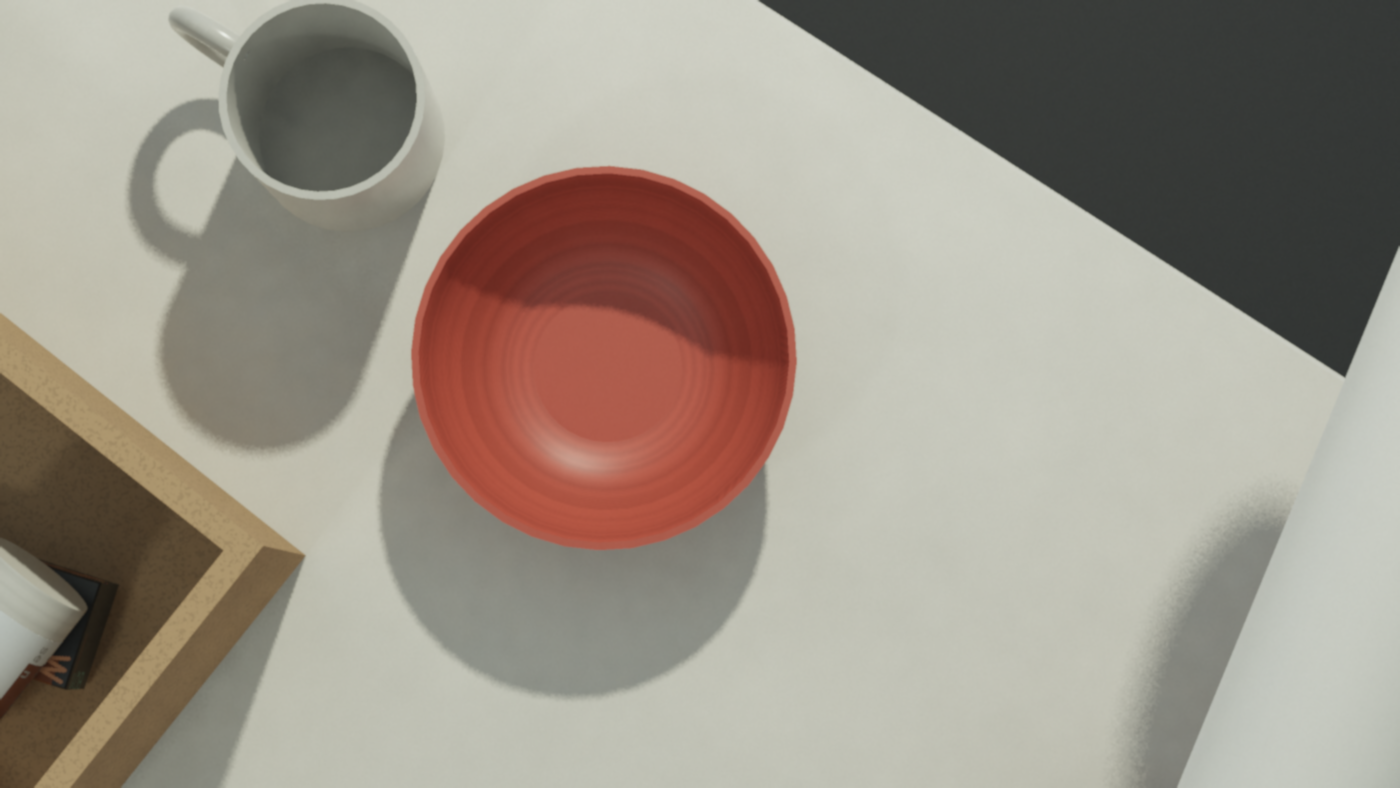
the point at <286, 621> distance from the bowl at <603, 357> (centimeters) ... 17
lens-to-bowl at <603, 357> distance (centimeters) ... 123
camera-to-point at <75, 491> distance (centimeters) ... 123
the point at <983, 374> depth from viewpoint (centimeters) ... 123
